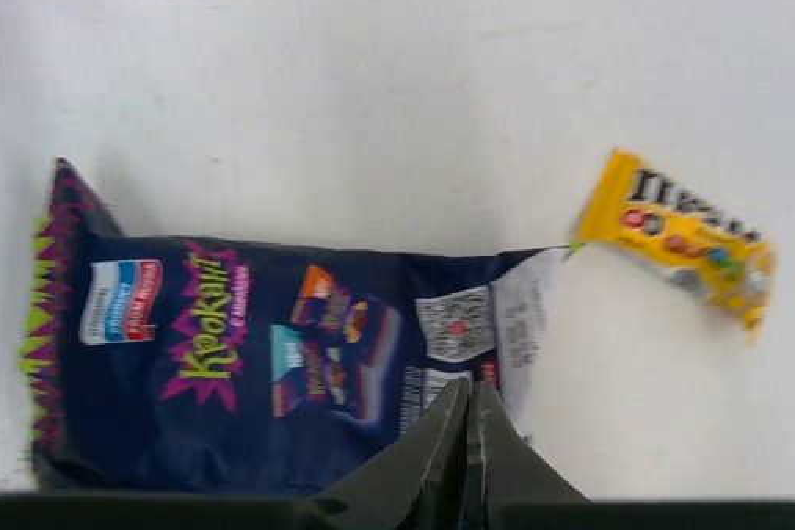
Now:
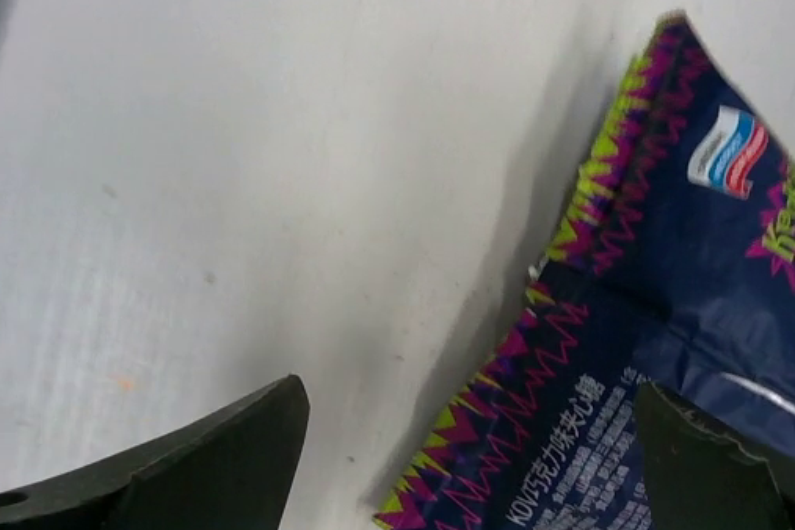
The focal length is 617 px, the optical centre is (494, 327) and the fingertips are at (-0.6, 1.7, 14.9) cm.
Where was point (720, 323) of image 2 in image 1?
[157, 474]
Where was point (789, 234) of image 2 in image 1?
[217, 353]
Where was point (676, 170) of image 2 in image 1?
[67, 338]
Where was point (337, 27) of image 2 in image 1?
out of view
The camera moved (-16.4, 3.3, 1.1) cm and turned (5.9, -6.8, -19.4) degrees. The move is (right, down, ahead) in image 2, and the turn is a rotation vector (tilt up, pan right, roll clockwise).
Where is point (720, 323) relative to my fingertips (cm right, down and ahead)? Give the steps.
Same point in image 1: (157, 474)
Lens distortion: small
Without the rotation = (157, 474) rotated by (-5.9, 6.8, 19.4) degrees = (202, 426)
Disparity in x = 202 - 720 = -518 px
Pixels from centre = 202 - 494 = -292 px
Depth = (focal length * move right - pixels from centre * move ahead) / disparity = (617 * (-16.4) - (-292) * 1.1) / (-518) = (-10118.8 - (-321.2)) / (-518) = -9797.6 / (-518) = 18.9 cm
Right of the camera = (x - centre x) * depth / focal length = (720 - 494) * 18.9 / 617 = 6.9 cm
Down from the camera = (y - centre y) * depth / focal length = (323 - 327) * 18.9 / 617 = -0.1 cm
Offset = (right, down, depth) - fingertips = (6.9, -0.1, 18.9) - (-0.6, 1.7, 14.9) = (7.5, -1.8, 4.0) cm
Between the fingers? no
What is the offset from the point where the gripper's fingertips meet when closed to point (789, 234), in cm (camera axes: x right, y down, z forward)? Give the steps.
Same point in image 1: (217, 353)
Lens distortion: small
Without the rotation = (217, 353) rotated by (-5.9, 6.8, 19.4) degrees = (296, 335)
Disparity in x = 296 - 789 = -493 px
Pixels from centre = 296 - 494 = -198 px
Depth = (focal length * move right - pixels from centre * move ahead) / disparity = (617 * (-16.4) - (-198) * 1.1) / (-493) = (-10118.8 - (-217.8)) / (-493) = -9901 / (-493) = 20.1 cm
Right of the camera: about 9.7 cm
Down from the camera: about -3.1 cm
Offset = (right, down, depth) - fingertips = (9.7, -3.1, 20.1) - (-0.6, 1.7, 14.9) = (10.3, -4.8, 5.2) cm
Between the fingers? no
